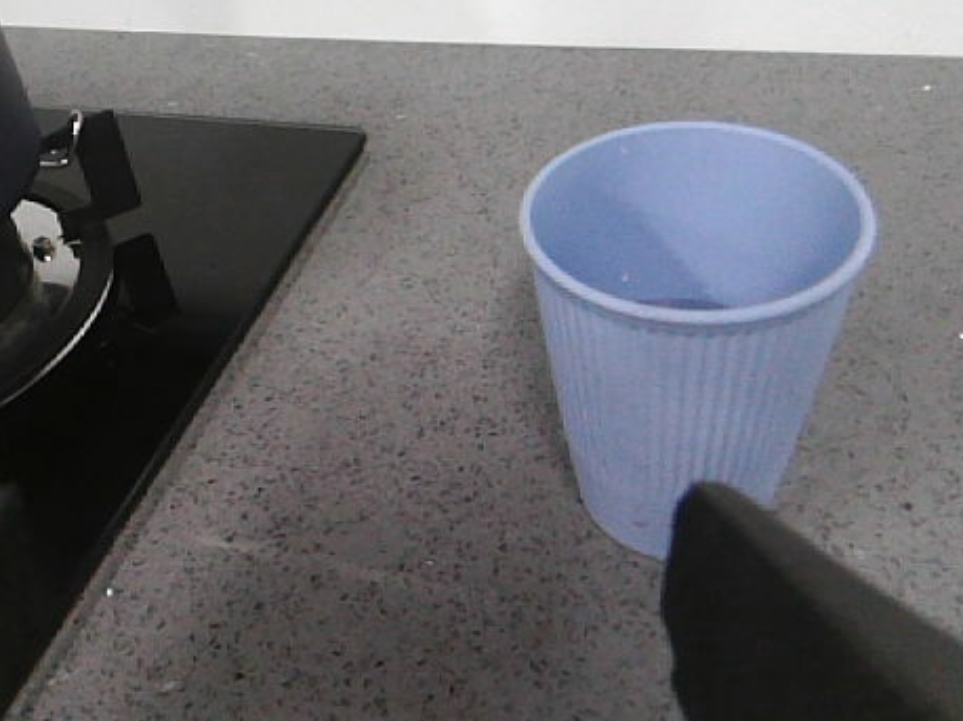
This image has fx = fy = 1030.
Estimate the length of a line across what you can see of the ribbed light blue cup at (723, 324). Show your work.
Physical span ≈ 7.2 cm
Edges: (552, 362), (848, 298)
Apparent span = √((848 - 552)² + (362 - 298)²) = 303 px
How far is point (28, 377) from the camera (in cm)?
39.3
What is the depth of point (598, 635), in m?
0.288
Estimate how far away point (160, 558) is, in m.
0.331
